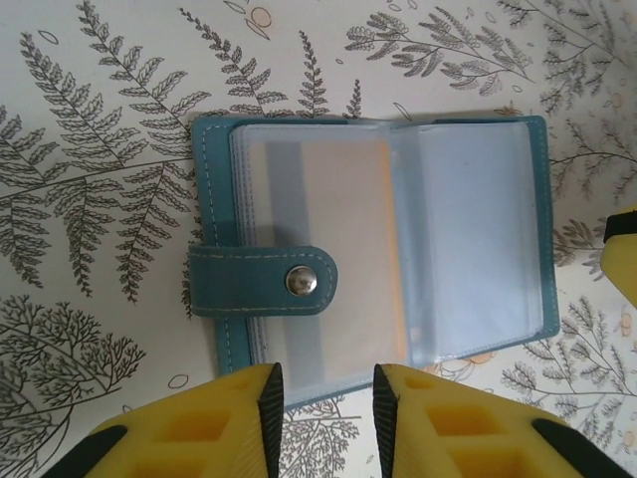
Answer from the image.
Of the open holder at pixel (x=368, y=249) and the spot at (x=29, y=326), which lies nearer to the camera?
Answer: the spot at (x=29, y=326)
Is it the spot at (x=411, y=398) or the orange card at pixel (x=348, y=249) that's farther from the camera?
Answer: the orange card at pixel (x=348, y=249)
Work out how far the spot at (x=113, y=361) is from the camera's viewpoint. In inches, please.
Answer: 4.7in
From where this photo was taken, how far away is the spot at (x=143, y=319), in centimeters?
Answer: 12.2cm
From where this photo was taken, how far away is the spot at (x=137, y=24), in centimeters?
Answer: 12.3cm
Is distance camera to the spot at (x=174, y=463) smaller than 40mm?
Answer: no
